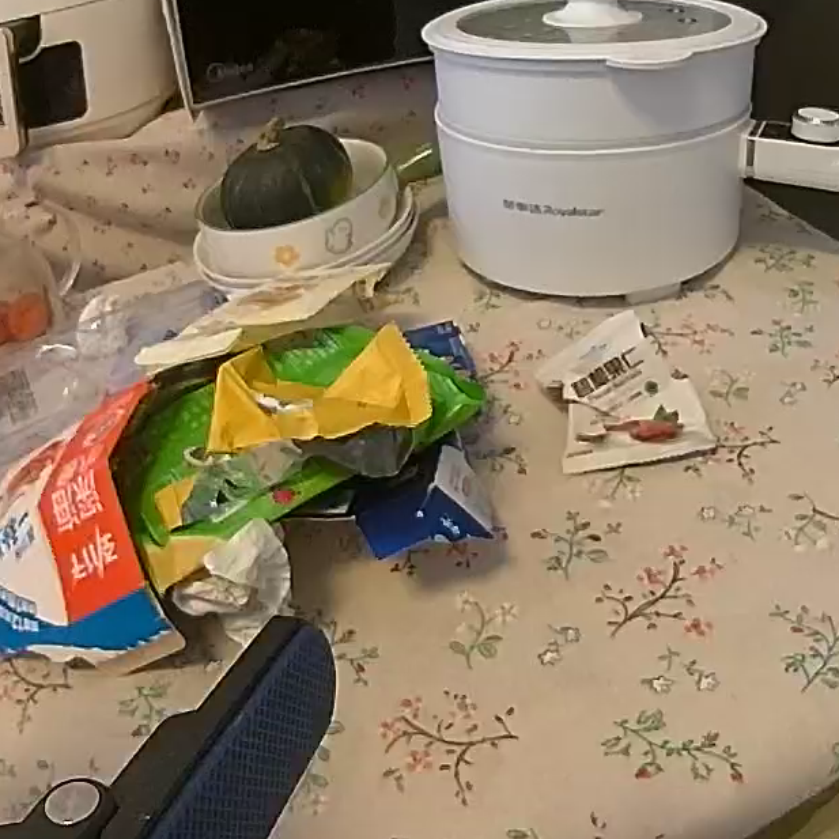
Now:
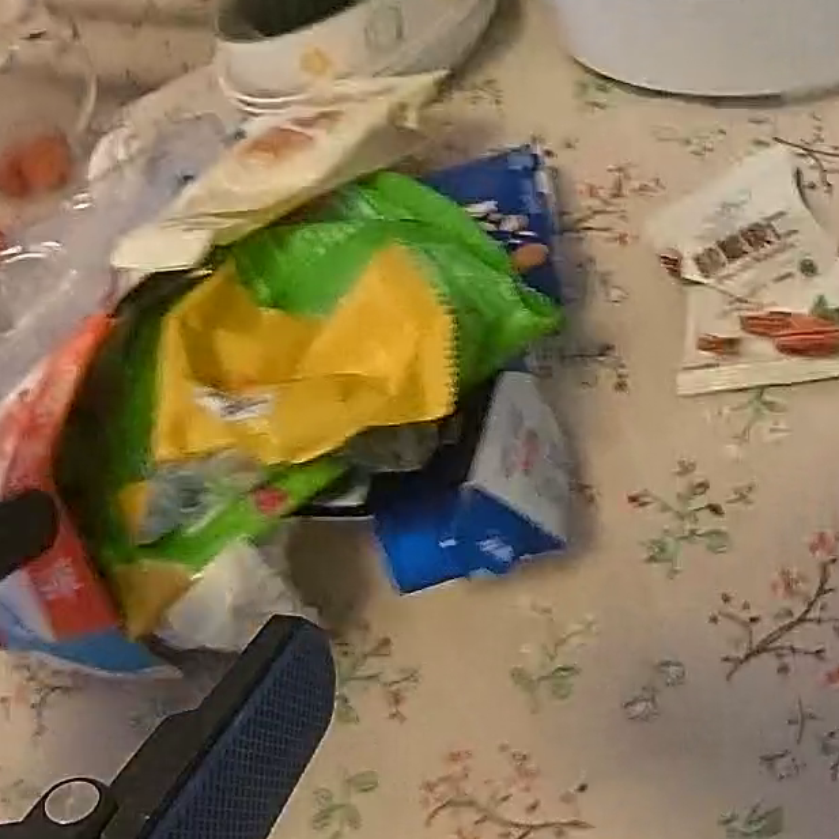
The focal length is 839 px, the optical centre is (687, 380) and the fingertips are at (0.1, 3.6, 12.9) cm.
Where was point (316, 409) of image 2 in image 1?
[343, 410]
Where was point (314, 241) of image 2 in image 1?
[303, 355]
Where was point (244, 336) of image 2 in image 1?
[274, 385]
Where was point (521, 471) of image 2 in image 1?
[462, 493]
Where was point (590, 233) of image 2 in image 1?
[493, 383]
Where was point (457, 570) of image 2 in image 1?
[425, 535]
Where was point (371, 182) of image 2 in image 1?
[338, 330]
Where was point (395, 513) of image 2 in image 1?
[373, 510]
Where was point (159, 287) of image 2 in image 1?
[183, 376]
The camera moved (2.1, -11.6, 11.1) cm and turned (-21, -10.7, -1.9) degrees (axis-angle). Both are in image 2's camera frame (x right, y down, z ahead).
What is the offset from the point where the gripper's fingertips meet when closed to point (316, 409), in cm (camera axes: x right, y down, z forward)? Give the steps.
In image 1: (343, 410)
Lens distortion: large, but it mostly cancels out here
Without the rotation = (343, 410) rotated by (21, 10.7, 1.9) degrees = (507, 89)
Shift in y = 89 − 409 = -320 px
Pixels from centre = 89 − 380 = -291 px
Depth = (focal length × move down − pixels from centre × move ahead) ÷ shift = (839 × (-11.6) − (-291) × 11.1) ÷ (-320) = (-9732.4 − (-3230.1)) ÷ (-320) = -6502.3 ÷ (-320) = 20.3 cm
Right of the camera ≈ -9.7 cm
Down from the camera ≈ 0.8 cm
Offset = (right, down, depth) − fingertips = (-9.7, 0.8, 20.3) − (0.1, 3.6, 12.9) = (-9.8, -2.8, 7.4) cm
Between the fingers? no
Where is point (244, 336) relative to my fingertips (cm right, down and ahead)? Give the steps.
In image 1: (274, 385)
Lens distortion: large, but it mostly cancels out here
Without the rotation = (274, 385) rotated by (21, 10.7, 1.9) degrees = (440, 63)
Shift in y = 63 − 336 = -273 px
Pixels from centre = 63 − 380 = -317 px
Depth = (focal length × move down − pixels from centre × move ahead) ÷ shift = (839 × (-11.6) − (-317) × 11.1) ÷ (-273) = (-9732.4 − (-3518.7)) ÷ (-273) = -6213.7 ÷ (-273) = 22.8 cm
Right of the camera ≈ -13.4 cm
Down from the camera ≈ -1.3 cm
Offset = (right, down, depth) − fingertips = (-13.4, -1.3, 22.8) − (0.1, 3.6, 12.9) = (-13.5, -4.9, 9.9) cm
Between the fingers? no
